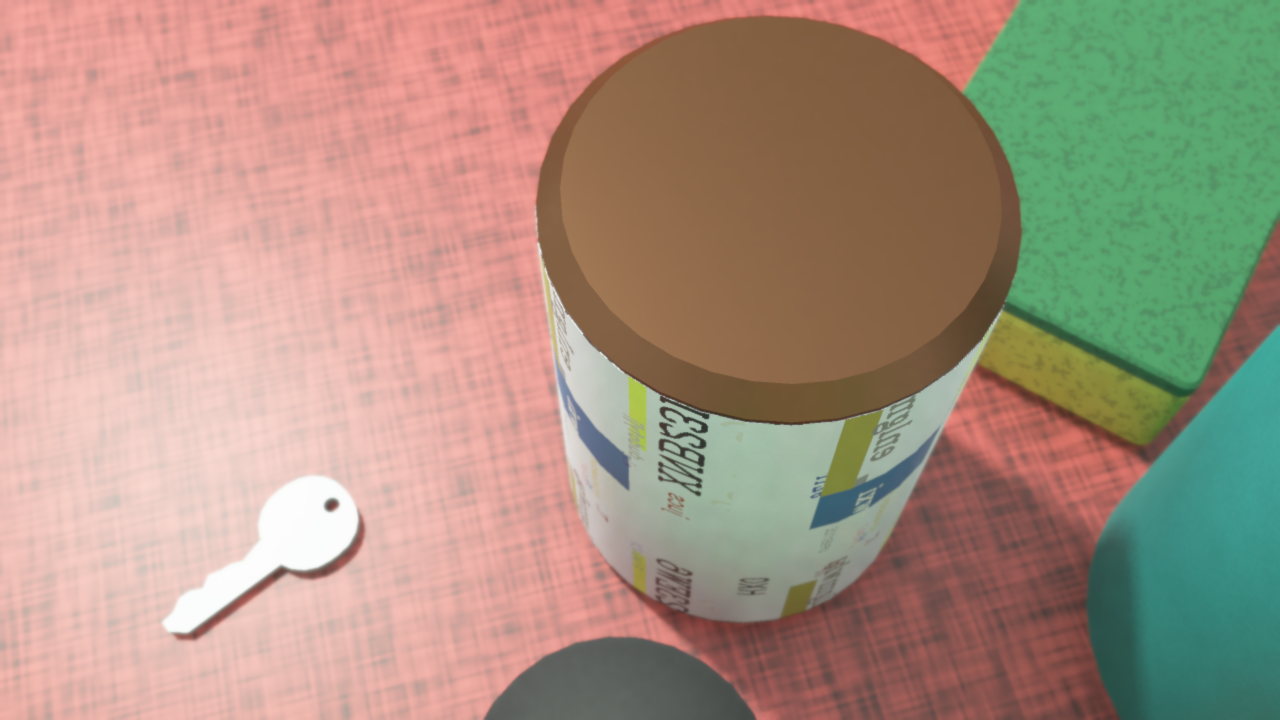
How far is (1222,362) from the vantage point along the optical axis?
304mm

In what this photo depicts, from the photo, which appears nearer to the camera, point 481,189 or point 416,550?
point 416,550

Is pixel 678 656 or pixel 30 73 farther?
pixel 30 73

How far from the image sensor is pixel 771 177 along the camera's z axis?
196 millimetres

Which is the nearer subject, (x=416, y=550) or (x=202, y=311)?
(x=416, y=550)

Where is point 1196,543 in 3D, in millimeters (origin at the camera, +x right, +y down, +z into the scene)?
(95, 31, 221)

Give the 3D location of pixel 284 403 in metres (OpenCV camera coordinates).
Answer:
(-0.082, 0.010, 0.300)

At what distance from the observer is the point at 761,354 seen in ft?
0.597

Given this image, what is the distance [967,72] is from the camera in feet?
1.128

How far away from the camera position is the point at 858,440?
192 mm

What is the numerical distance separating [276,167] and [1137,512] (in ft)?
0.720

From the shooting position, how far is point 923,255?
0.189 meters

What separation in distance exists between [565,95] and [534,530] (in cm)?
12.0

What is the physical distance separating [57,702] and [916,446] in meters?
0.185

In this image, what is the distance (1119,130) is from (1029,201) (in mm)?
30

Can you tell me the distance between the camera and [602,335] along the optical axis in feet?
0.612

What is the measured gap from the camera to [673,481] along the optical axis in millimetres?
211

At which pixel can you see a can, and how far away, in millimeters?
(764, 302), 186 millimeters
